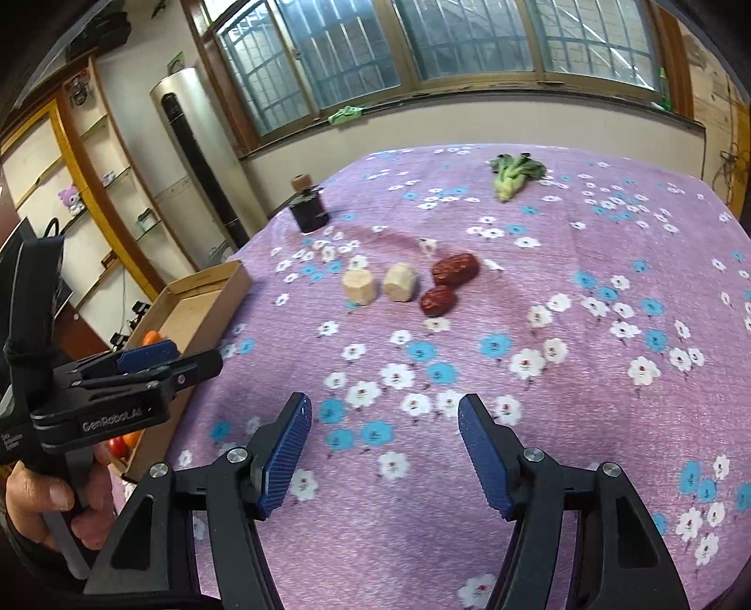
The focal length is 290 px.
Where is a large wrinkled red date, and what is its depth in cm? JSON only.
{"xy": [452, 272], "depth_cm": 24.2}
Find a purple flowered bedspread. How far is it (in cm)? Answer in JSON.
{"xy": [601, 331], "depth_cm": 17.7}
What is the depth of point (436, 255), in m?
0.289
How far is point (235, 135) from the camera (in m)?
1.577
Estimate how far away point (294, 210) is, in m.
0.428
